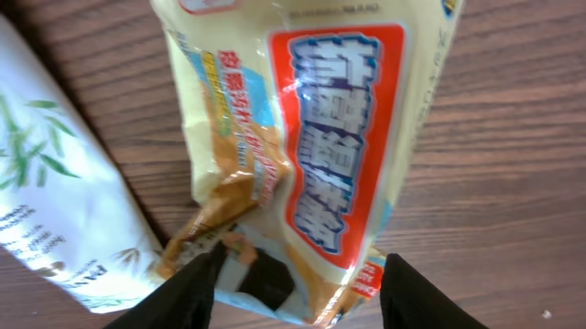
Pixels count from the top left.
the packet located at (308,73) offset left or right of the jaws (metres; positive means right): 0.005
end effector advance needed to reach the packet located at (308,73) (metres): 0.029
